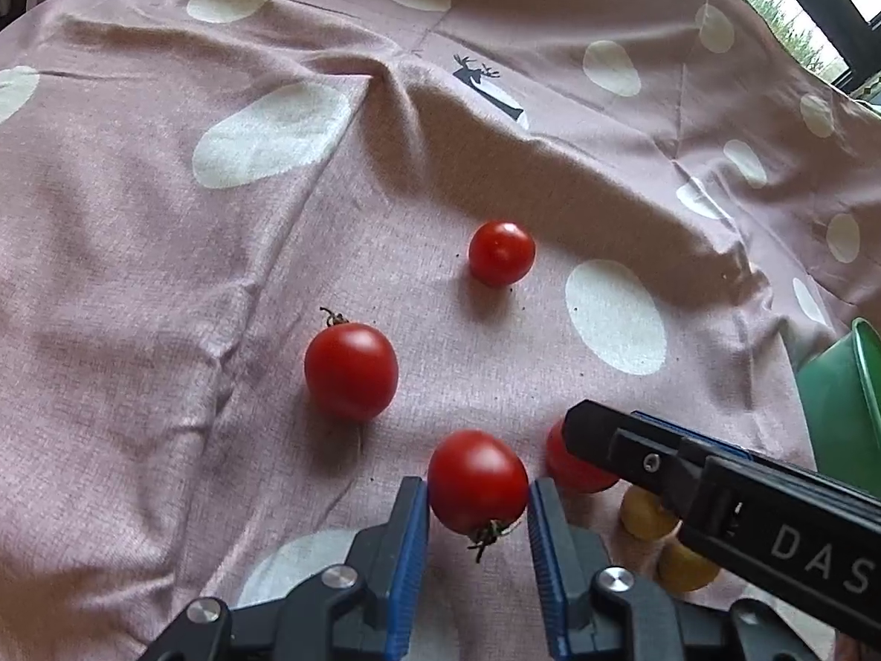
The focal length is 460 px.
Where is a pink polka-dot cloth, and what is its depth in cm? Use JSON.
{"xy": [109, 249], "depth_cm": 10.9}
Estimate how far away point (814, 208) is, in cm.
44.1
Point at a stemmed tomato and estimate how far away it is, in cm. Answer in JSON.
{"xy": [476, 483], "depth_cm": 11.2}
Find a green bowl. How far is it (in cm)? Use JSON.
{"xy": [860, 405], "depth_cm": 18.1}
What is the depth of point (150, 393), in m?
0.09
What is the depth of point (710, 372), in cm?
23.2
